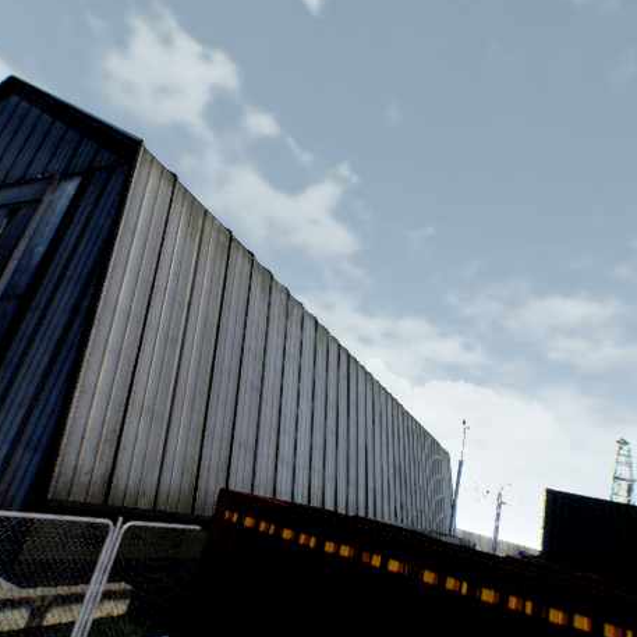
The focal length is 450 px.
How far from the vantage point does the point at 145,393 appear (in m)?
11.5

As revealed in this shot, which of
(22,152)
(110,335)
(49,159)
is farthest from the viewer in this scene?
(22,152)

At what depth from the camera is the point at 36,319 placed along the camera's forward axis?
12.2 meters

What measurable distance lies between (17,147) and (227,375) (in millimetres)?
12649

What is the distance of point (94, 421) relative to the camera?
9975 mm

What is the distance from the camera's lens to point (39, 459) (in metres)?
9.74

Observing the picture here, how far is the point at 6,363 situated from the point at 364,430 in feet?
61.5

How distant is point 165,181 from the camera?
13.8 m

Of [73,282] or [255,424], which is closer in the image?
[73,282]

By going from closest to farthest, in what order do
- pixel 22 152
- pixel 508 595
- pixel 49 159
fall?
pixel 508 595, pixel 49 159, pixel 22 152

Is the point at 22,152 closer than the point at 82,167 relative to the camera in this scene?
No

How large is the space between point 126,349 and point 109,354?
536 millimetres

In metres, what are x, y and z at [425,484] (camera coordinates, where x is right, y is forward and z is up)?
(9.39, 38.01, -14.68)

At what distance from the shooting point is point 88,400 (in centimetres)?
996

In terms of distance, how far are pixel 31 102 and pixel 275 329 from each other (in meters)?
13.7

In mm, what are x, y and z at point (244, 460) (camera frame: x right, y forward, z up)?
(-2506, 14792, -4863)

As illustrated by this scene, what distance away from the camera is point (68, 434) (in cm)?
937

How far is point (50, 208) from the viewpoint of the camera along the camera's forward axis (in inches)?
575

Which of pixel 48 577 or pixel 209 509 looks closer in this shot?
pixel 48 577

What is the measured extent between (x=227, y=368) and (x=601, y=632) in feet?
38.7

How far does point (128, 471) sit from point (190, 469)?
217 centimetres

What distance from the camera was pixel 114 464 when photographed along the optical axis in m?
10.1

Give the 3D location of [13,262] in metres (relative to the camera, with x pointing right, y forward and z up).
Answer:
(-9.27, 13.83, 1.62)
